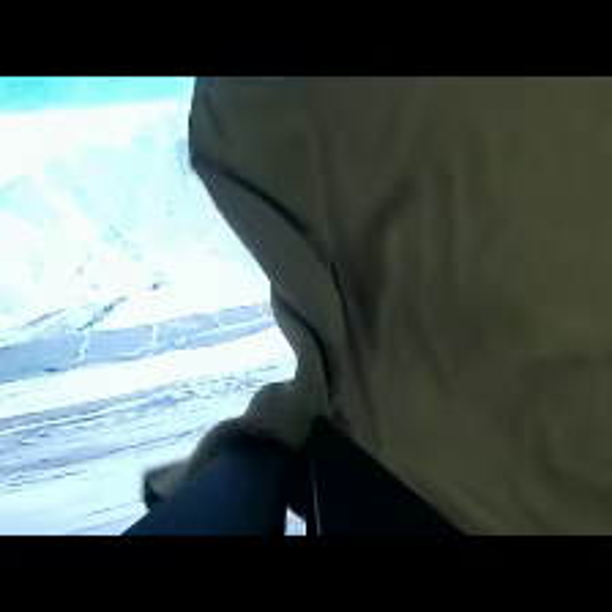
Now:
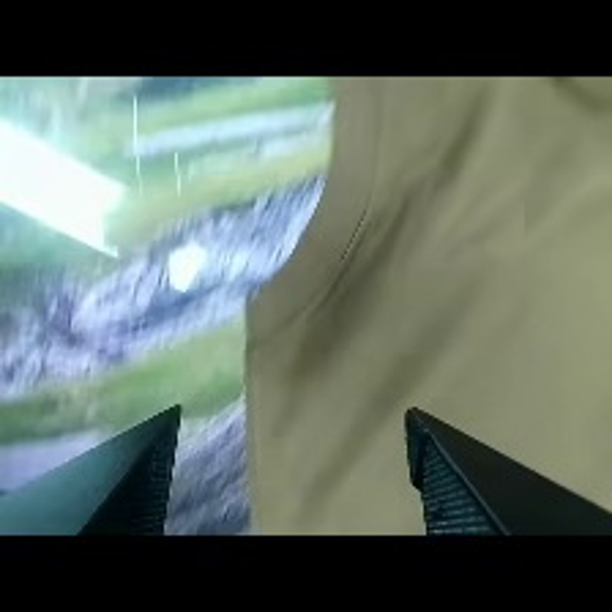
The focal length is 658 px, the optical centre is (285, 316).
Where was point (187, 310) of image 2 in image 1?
out of view
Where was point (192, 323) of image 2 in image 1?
out of view
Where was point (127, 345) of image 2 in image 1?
out of view
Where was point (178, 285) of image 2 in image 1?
out of view
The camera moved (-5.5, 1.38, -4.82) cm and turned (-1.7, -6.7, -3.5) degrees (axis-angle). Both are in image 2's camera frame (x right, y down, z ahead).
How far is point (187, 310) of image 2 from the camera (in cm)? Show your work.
Same point in image 1: out of view, so can't triangulate
Estimated depth: about 31.5 cm
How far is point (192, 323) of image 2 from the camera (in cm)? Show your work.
Same point in image 1: out of view, so can't triangulate
Estimated depth: about 31.8 cm
